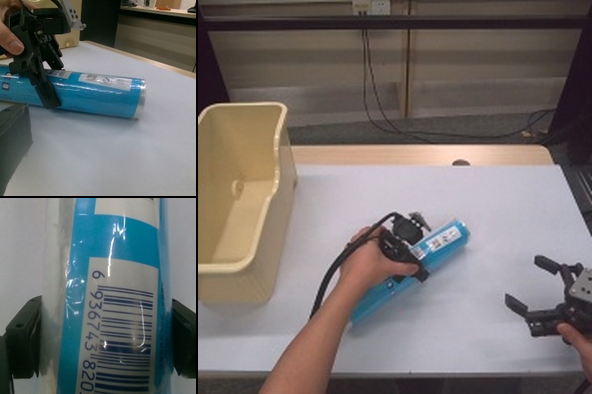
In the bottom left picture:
Query: what is distance of point (184, 286) to the camera
(Unit: inches) Answer in JSON.
Result: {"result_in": 5.2}
Query: camera to the tube at (114, 271) distance pls
(Unit: inches) Answer in JSON.
Result: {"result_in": 2.5}
Query: How far is point (78, 312) from me, looking through this camera? (Unit: inches) Answer in JSON.
Result: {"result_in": 2.5}
